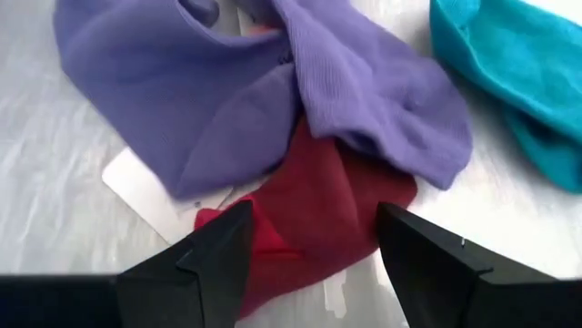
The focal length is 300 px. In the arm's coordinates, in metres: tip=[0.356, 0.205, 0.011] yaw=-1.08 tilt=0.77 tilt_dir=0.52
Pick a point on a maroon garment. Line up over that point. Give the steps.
Maroon garment: at (314, 214)
Going straight down, the gripper lands at: (318, 212)
Offset right in the image ~ -0.002 m
Offset up in the image ~ -0.001 m
Image right, in the arm's axes = (cos(yaw), sin(yaw)) = (cos(-1.08), sin(-1.08)) = (0.471, -0.882)
Image up, in the arm's axes = (-sin(yaw), cos(yaw)) = (0.882, 0.471)
Move = offset right * image right + offset up * image up = -0.002 * (0.471, -0.882) + (-0.001) * (0.882, 0.471) = (-0.002, 0.001) m
Target = tip + move = (0.356, 0.205) + (-0.002, 0.001) = (0.354, 0.206) m
Distance to move = sqrt((-0.002)**2 + 0.001**2) = 0.002 m
Already lined up (within 0.02 m)? 0.002 < 0.02, so yes
